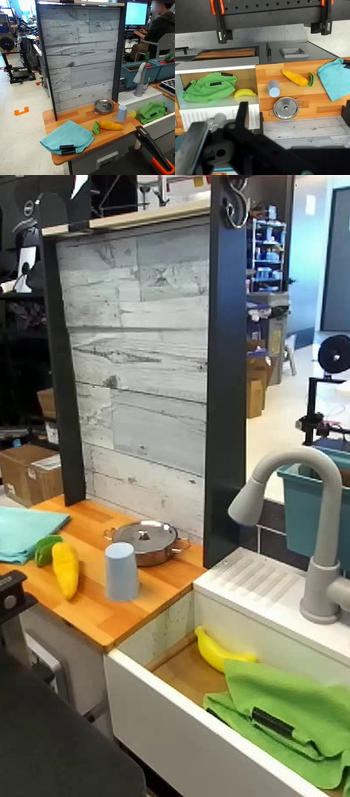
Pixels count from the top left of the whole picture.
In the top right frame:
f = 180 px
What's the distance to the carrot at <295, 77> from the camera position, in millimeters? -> 659 mm
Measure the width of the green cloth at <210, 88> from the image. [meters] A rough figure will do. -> 0.11 m
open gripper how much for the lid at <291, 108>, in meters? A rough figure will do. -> 0.09 m
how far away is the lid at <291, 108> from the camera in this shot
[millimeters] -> 709 mm
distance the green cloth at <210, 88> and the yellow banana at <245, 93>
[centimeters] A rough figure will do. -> 15 cm
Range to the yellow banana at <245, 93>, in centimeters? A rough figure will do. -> 81 cm
